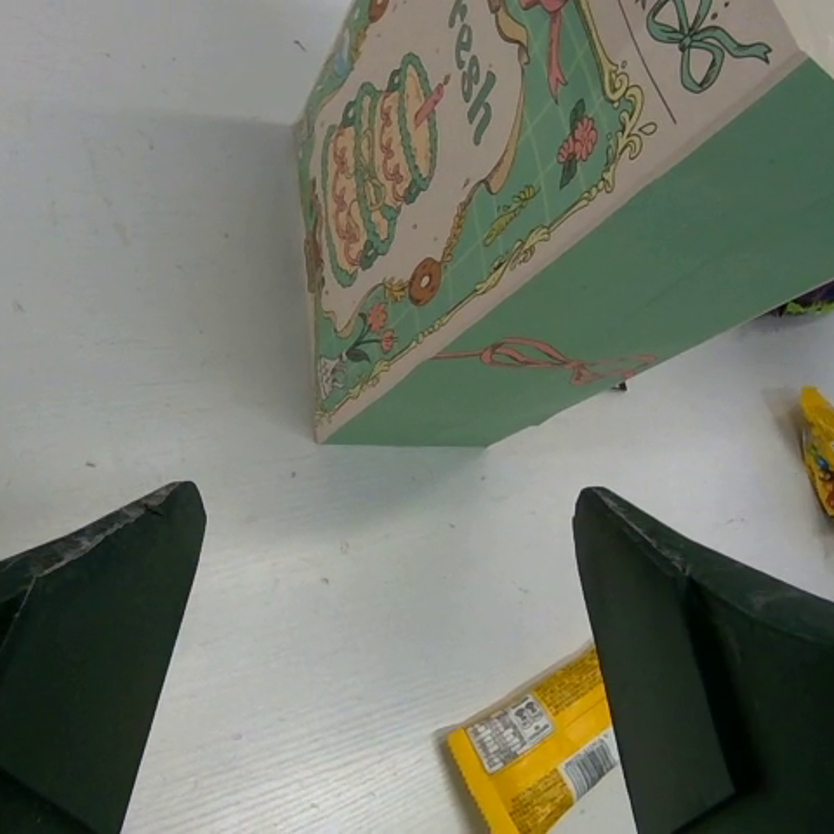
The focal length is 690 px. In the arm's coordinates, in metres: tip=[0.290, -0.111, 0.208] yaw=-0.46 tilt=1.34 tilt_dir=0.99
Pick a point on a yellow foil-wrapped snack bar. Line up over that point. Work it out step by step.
Yellow foil-wrapped snack bar: at (532, 754)
Spot straight below the gripper: (196, 616)
Error right in the picture ≈ 0.170 m
Error up in the picture ≈ -0.057 m
Picture right, in the arm's axes = (cos(yaw), sin(yaw)) = (cos(-0.46), sin(-0.46)) = (0.896, -0.444)
Picture up, in the arm's axes = (-sin(yaw), cos(yaw)) = (0.444, 0.896)
Move = error right · picture right + error up · picture up = 0.170 · (0.896, -0.444) + (-0.057) · (0.444, 0.896) = (0.127, -0.127) m
Goal = tip + move = (0.290, -0.111) + (0.127, -0.127) = (0.417, -0.238) m
Distance to move = √(0.127² + (-0.127)²) = 0.180 m
Lined up before moving (within 0.02 m)? 0.180 ≥ 0.02, so no
